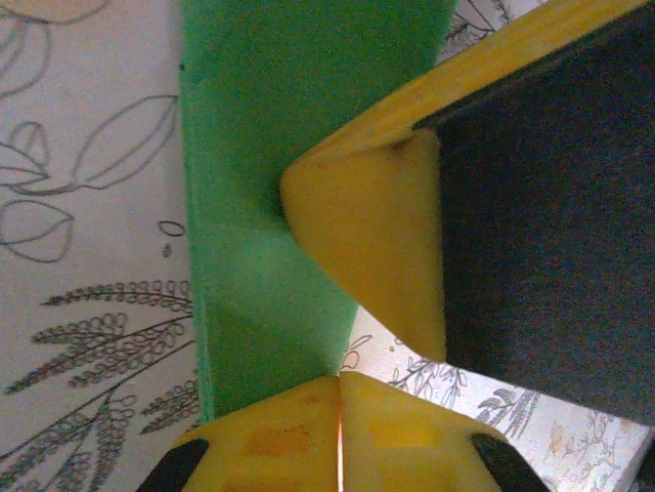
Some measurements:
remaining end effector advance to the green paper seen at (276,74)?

1.3 centimetres

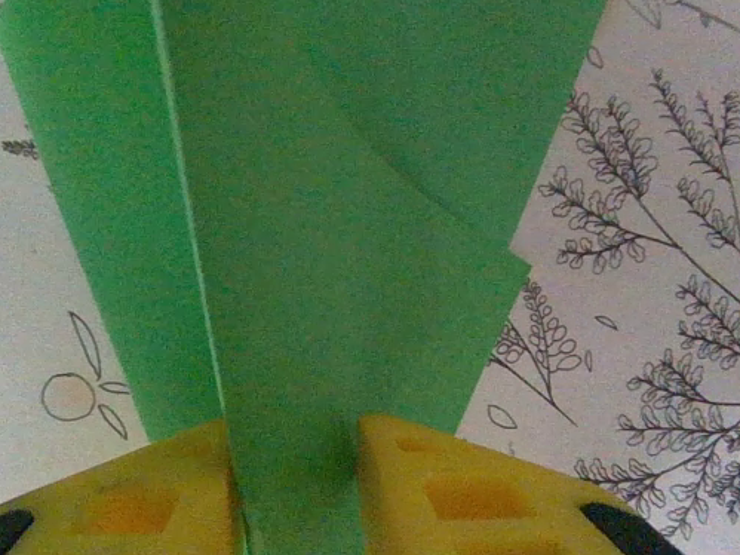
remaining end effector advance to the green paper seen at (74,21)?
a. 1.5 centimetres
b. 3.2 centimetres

b

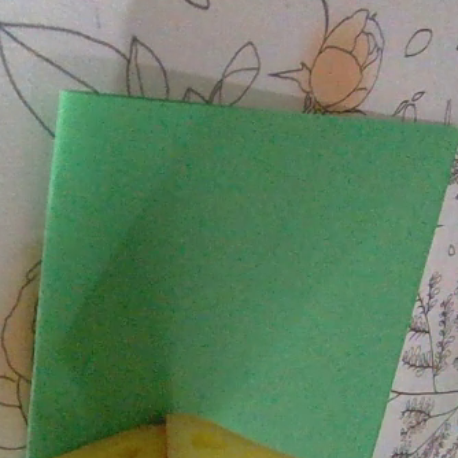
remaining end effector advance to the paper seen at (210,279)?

0.6 centimetres

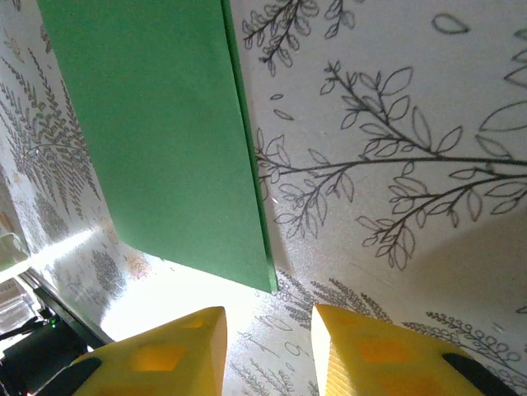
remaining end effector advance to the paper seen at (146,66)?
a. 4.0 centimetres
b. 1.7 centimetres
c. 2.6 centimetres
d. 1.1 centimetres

a

